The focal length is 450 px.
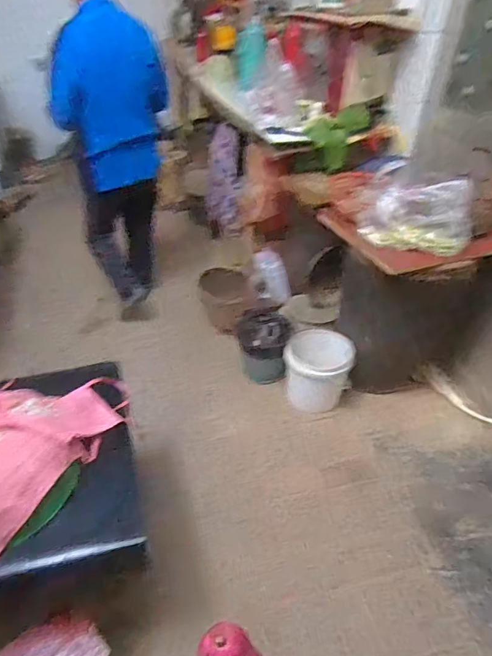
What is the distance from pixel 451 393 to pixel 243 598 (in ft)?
4.217

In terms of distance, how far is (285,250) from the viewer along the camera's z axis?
2.318m

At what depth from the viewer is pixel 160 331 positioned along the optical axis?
2437 mm

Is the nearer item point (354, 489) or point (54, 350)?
point (354, 489)

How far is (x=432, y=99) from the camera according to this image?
2.227 meters

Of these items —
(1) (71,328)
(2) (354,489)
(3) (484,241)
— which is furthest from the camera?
(1) (71,328)

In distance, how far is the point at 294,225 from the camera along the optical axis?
2265 mm

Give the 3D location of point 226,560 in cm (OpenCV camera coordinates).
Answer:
(-6.5, 80.2, 145.1)

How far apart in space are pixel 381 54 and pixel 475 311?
1.150 metres

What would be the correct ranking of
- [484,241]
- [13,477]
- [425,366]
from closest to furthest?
[13,477] < [484,241] < [425,366]

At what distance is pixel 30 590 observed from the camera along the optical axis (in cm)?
117.8

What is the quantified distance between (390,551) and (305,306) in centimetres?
117.9

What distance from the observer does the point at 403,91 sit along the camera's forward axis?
2.226 metres

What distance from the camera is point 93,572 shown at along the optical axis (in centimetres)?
124.6

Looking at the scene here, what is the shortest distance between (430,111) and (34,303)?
2081 mm

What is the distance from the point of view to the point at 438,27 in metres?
2.112

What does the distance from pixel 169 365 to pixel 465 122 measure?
5.097 feet

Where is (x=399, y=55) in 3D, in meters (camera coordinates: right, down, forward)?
(0.615, -1.096, 2.162)

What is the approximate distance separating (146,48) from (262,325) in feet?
4.315

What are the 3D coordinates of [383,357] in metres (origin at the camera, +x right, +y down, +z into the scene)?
(0.632, 0.155, 2.200)

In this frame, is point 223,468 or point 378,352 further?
point 378,352

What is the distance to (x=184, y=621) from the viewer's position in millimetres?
1290

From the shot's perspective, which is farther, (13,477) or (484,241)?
(484,241)
